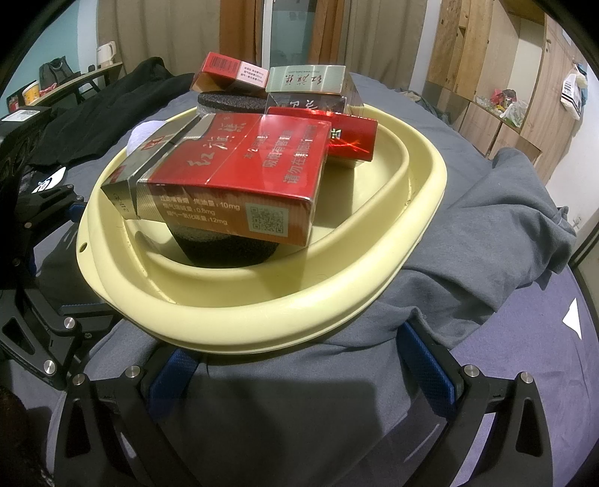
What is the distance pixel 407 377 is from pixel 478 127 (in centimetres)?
184.3

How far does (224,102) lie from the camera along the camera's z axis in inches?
6.74

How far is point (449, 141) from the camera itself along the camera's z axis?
0.238 metres

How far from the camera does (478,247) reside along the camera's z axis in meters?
0.116

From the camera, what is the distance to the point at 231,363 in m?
0.096

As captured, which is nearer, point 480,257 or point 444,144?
point 480,257

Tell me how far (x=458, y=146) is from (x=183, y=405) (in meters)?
0.370

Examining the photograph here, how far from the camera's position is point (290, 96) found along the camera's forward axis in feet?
0.497

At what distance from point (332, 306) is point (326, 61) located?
5.841 feet

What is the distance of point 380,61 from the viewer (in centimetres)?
122.4

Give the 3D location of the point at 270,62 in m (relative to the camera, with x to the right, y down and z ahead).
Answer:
(-0.225, -1.387, 1.264)

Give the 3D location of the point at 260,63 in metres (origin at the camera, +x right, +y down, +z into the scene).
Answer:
(-0.289, -1.336, 1.221)

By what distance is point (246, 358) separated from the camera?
0.097 m

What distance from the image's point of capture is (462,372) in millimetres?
65

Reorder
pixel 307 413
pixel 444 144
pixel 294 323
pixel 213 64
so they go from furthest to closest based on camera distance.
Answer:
pixel 444 144
pixel 213 64
pixel 307 413
pixel 294 323

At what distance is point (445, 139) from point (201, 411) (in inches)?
14.39

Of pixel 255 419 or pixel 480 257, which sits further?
pixel 480 257

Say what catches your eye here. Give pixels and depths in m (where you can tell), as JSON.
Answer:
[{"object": "bed", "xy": [524, 356]}, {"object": "grey garment", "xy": [487, 244], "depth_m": 0.117}]
